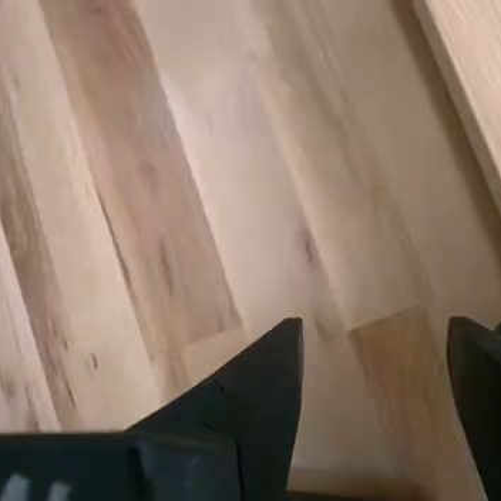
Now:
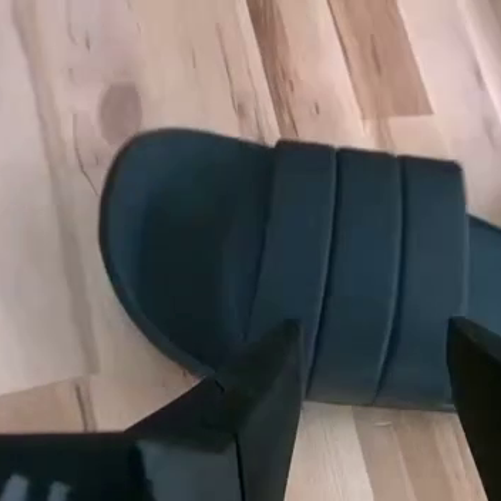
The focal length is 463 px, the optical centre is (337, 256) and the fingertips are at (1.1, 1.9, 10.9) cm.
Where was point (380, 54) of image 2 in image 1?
[172, 262]
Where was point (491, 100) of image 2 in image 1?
[327, 280]
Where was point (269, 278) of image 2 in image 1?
out of view
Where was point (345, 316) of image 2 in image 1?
out of view
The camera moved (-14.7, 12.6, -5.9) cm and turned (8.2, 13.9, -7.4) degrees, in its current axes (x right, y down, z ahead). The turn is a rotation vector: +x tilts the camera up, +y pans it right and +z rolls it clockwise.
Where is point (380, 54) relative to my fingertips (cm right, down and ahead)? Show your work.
In image 1: (172, 262)
Lens distortion: small
Without the rotation = (172, 262) rotated by (-8.2, -13.9, 7.4) degrees = (24, 302)
Shift in x = 24 - 380 = -356 px
Pixels from centre = 24 - 337 = -313 px
Depth = (focal length * move right - pixels from centre * move ahead) / shift = (463 * (-14.7) - (-313) * (-5.9)) / (-356) = (-6806.1 - 1846.7) / (-356) = -8652.8 / (-356) = 24.3 cm
Right of the camera = (x - centre x) * depth / focal length = (380 - 337) * 24.3 / 463 = 2.3 cm
Down from the camera = (y - centre y) * depth / focal length = (54 - 256) * 24.3 / 463 = -10.6 cm
Offset = (right, down, depth) - fingertips = (2.3, -10.6, 24.3) - (1.1, 1.9, 10.9) = (1.2, -12.5, 13.4) cm
Between the fingers? no
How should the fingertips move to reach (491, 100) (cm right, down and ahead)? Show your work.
In image 1: (327, 280)
Lens distortion: small
Without the rotation = (327, 280) rotated by (-8.2, -13.9, 7.4) degrees = (203, 341)
Shift in x = 203 - 491 = -288 px
Pixels from centre = 203 - 337 = -134 px
Depth = (focal length * move right - pixels from centre * move ahead) / shift = (463 * (-14.7) - (-134) * (-5.9)) / (-288) = (-6806.1 - 790.6) / (-288) = -7596.7 / (-288) = 26.4 cm
Right of the camera = (x - centre x) * depth / focal length = (491 - 337) * 26.4 / 463 = 8.8 cm
Down from the camera = (y - centre y) * depth / focal length = (100 - 256) * 26.4 / 463 = -8.9 cm
Offset = (right, down, depth) - fingertips = (8.8, -8.9, 26.4) - (1.1, 1.9, 10.9) = (7.7, -10.8, 15.5) cm
Between the fingers? no
